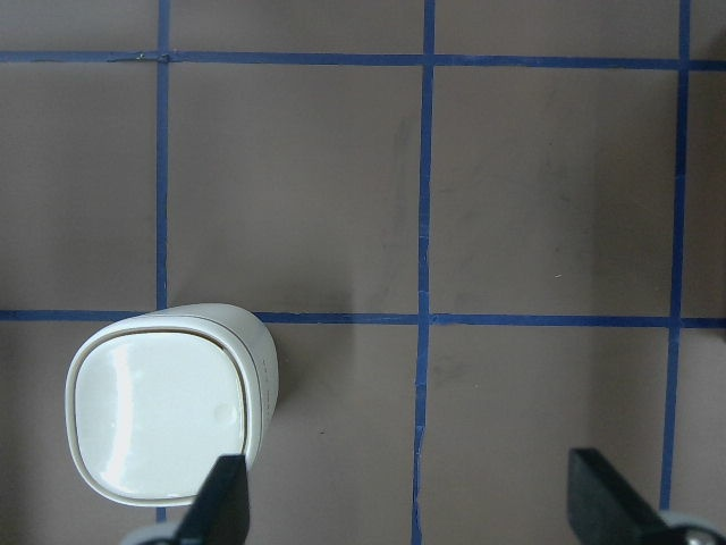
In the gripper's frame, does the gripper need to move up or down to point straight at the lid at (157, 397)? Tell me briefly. Move the gripper down.
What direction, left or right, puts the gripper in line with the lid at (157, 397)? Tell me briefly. My answer: left.
